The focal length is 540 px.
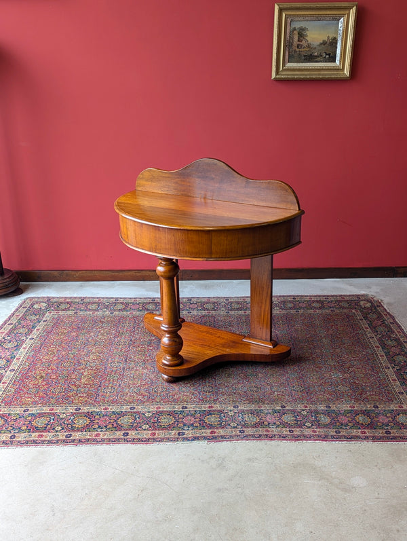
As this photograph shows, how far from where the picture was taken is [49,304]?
4273 millimetres

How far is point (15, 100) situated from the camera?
4.27m

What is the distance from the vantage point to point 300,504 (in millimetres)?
2324

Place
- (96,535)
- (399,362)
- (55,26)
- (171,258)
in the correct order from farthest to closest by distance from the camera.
1. (55,26)
2. (399,362)
3. (171,258)
4. (96,535)

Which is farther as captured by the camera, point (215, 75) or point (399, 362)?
point (215, 75)

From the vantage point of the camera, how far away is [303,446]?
267 cm

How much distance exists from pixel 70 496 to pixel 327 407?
56.0 inches

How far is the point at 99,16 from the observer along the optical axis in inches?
161

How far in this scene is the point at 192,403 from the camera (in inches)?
119

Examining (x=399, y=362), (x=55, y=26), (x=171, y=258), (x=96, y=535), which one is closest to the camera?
(x=96, y=535)

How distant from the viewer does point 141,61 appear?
4168 mm

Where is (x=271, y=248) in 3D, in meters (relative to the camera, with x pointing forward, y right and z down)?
(2.77, 0.35, -0.11)

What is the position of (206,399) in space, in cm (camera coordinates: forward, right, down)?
(305, 2, 73)

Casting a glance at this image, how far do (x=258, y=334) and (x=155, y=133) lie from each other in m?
1.93

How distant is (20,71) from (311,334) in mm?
3007

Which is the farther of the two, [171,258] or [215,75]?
[215,75]

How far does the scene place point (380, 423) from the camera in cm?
283

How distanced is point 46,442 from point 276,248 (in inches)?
60.6

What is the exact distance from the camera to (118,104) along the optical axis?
429 centimetres

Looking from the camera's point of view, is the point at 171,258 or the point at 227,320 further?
the point at 227,320

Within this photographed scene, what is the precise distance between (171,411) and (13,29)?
10.3 feet

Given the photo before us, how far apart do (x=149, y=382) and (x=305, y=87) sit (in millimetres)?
2605

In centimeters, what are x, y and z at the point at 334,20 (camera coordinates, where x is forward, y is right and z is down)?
(402, 98, -187)
